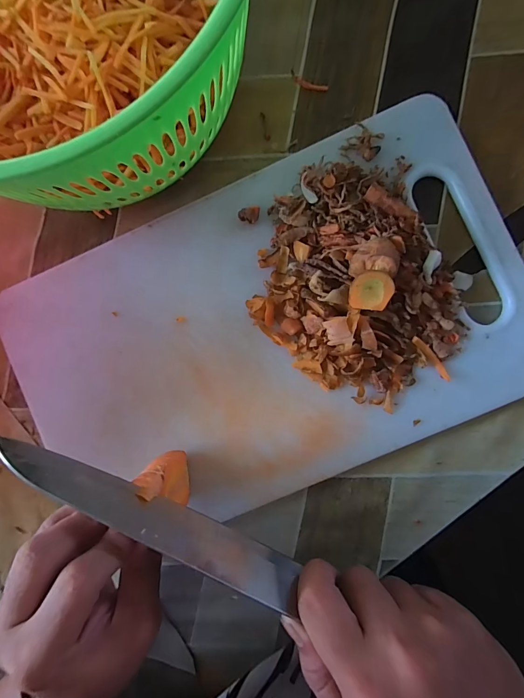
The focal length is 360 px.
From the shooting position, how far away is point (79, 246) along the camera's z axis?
0.815ft

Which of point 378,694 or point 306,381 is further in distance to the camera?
point 306,381

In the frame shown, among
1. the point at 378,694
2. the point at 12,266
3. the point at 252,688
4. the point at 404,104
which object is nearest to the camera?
the point at 378,694

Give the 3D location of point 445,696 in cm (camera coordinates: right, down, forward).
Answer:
(7.2, 13.6, 14.0)

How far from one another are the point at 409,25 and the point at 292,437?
28.3cm

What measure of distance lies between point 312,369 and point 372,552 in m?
0.125

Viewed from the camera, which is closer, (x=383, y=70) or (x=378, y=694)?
(x=378, y=694)

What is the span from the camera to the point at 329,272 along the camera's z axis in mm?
217

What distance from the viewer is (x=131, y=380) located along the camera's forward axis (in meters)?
0.240

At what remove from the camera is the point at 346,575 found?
18.7 centimetres

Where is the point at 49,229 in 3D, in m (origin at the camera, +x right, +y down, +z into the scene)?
(-0.149, -0.083, 0.249)

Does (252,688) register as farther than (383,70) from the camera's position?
No

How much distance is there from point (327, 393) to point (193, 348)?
92 millimetres

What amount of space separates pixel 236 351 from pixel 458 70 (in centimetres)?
23.6

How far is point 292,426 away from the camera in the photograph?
0.758ft

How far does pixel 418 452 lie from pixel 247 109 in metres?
0.254

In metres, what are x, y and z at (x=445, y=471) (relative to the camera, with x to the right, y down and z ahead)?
(0.118, 0.079, 0.229)

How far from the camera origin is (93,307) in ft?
0.786

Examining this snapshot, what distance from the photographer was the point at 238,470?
234 mm

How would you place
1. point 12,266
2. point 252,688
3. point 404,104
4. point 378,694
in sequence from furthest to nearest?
point 12,266, point 404,104, point 252,688, point 378,694

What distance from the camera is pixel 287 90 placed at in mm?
240

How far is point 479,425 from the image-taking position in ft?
0.748

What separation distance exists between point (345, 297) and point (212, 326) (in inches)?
3.41
